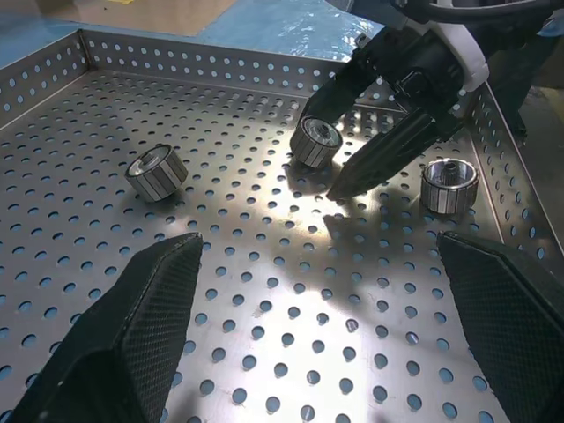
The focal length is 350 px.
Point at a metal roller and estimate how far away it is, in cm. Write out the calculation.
Position in the image: (157, 172)
Edge pixels: (135, 188), (179, 159)
Apparent size = sqrt((179 - 135)^2 + (188 - 159)^2) = 53 px
Real size: about 3.3 cm
Distance = focal length * real size / apparent size = 350 * 3.3 / 53 = 21.8 cm
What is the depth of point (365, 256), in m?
0.21
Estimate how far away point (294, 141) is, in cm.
25.7
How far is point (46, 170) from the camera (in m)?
0.26
